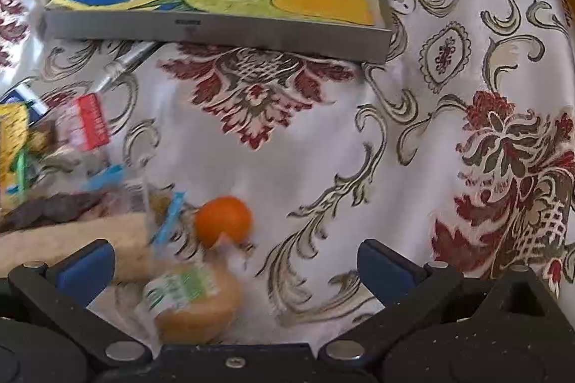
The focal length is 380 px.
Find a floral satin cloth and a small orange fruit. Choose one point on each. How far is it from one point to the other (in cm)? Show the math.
Floral satin cloth: at (332, 158), depth ≈ 26.8 cm
Small orange fruit: at (223, 222), depth ≈ 23.2 cm
Offset in the image plane ≈ 8.8 cm
Depth offset = 26.8 - 23.2 = 3.6 cm
Total distance = √(offset in the image plane² + depth offset²) = √(8.8² + 3.6²) = 9.5 cm
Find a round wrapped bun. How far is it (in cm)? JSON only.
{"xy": [197, 307], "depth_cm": 17.3}
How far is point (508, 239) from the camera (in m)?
0.17
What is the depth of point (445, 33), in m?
0.30
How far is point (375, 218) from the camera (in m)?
0.23
